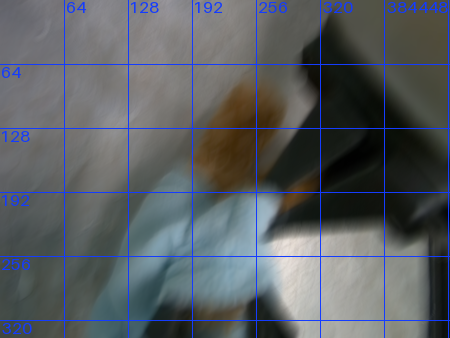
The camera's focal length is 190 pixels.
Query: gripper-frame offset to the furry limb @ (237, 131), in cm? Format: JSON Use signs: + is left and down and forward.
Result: {"left_cm": -2, "down_cm": -5, "forward_cm": 9}
